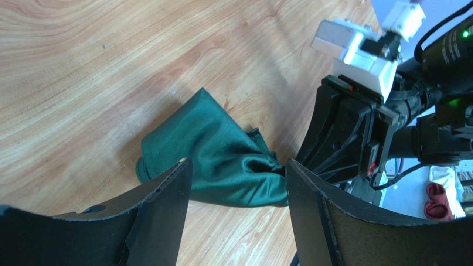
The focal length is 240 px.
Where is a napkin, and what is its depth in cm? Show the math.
Location: (217, 155)
Edge pixels: (204, 202), (233, 119)
Apparent size = √((233 - 204)² + (202 - 119)²) = 88 px
Real size ≈ 8.2 cm
Depth = focal length · real size / apparent size = 240 · 8.2 / 88 = 22.4 cm
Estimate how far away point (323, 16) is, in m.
0.406
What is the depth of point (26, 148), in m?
0.153
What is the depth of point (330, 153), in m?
0.232
